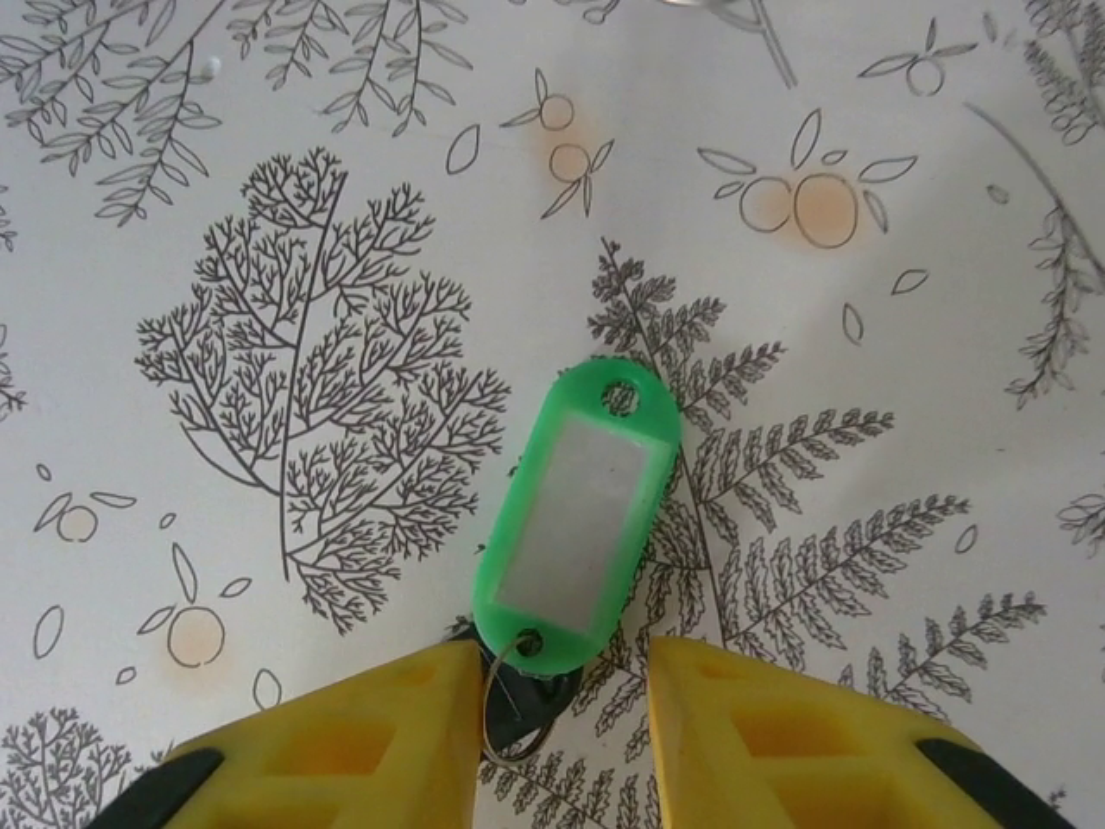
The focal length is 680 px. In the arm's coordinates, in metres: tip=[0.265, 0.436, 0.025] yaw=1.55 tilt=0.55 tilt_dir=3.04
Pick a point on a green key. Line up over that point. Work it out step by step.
Green key: pixel (574, 520)
Going straight down, the gripper lands at: (564, 664)
Error right in the image ≈ 0.002 m
Error up in the image ≈ 0.020 m
Image right, in the arm's axes = (cos(yaw), sin(yaw)) = (cos(1.55), sin(1.55)) = (0.021, 1.000)
Image up, in the arm's axes = (-sin(yaw), cos(yaw)) = (-1.000, 0.021)
Move = error right * image right + error up * image up = 0.002 * (0.021, 1.000) + 0.020 * (-1.000, 0.021) = (-0.020, 0.002) m
Goal = tip + move = (0.265, 0.436) + (-0.020, 0.002) = (0.245, 0.438) m
Length of the move = sqrt((-0.020)^2 + 0.002^2) = 0.02010 m
Lined up before moving (within 0.02 m)? 0.02010 >= 0.02, so no
